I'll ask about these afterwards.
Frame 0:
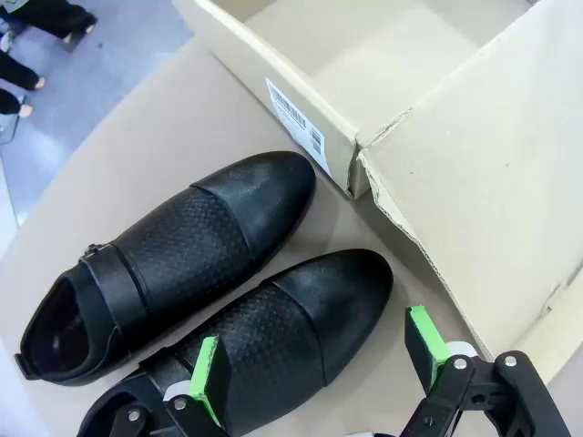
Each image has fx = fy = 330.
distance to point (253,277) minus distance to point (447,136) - 4 inches
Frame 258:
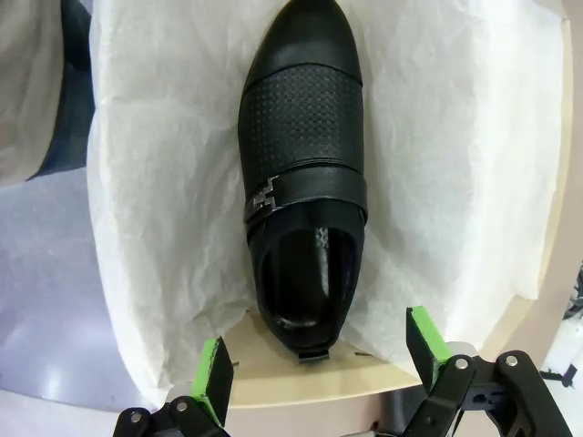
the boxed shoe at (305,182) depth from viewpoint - 8 inches
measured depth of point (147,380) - 7 inches
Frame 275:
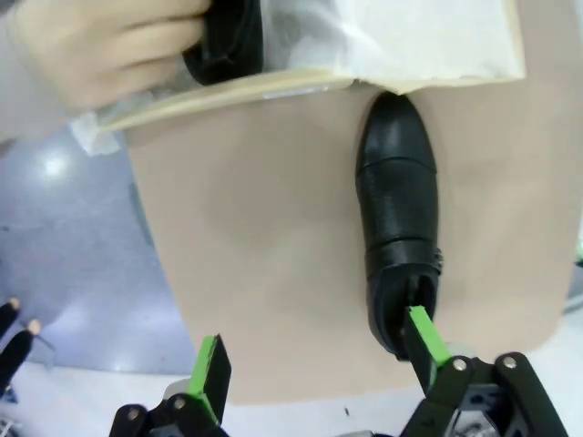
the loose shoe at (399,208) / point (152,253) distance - 49 inches
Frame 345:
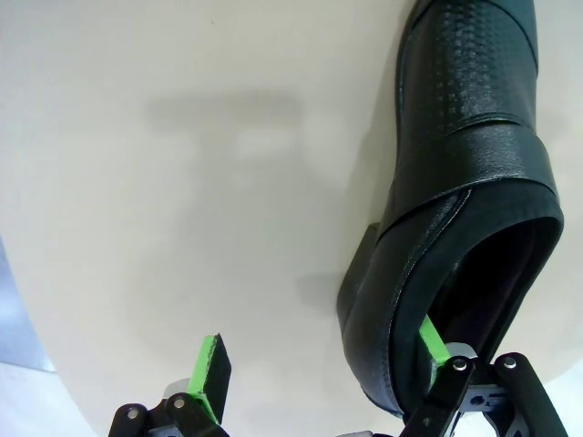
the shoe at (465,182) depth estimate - 4 inches
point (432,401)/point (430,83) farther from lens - point (430,83)
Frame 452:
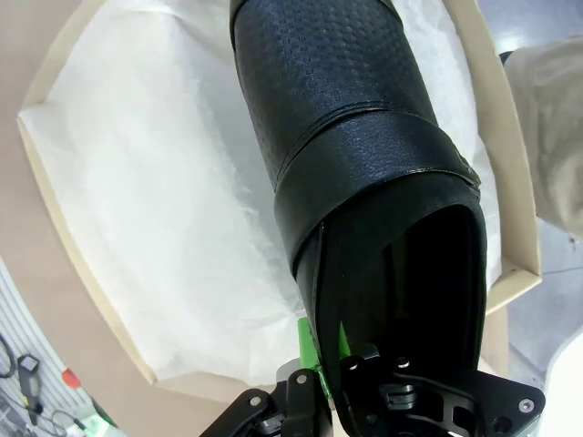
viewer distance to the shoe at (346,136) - 4 inches
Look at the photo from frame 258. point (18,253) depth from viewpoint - 42 inches
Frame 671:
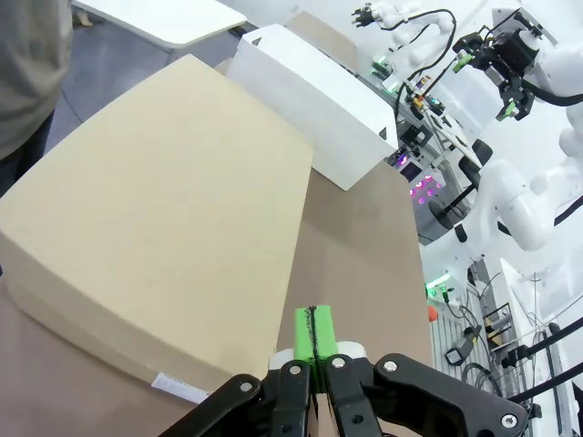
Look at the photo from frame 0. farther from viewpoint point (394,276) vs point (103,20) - point (103,20)
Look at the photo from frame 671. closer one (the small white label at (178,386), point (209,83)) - the small white label at (178,386)
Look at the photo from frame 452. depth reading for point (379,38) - 4 inches
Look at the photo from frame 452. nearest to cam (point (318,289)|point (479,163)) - point (318,289)
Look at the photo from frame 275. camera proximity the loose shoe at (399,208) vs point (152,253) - the loose shoe at (399,208)
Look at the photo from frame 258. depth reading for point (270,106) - 8 inches
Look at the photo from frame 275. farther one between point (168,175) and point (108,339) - point (108,339)
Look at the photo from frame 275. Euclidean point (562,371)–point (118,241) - 80 inches
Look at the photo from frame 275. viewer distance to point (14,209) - 48 inches
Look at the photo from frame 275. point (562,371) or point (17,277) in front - point (562,371)
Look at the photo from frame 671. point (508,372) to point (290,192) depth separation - 20 inches
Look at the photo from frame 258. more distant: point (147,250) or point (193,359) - point (193,359)
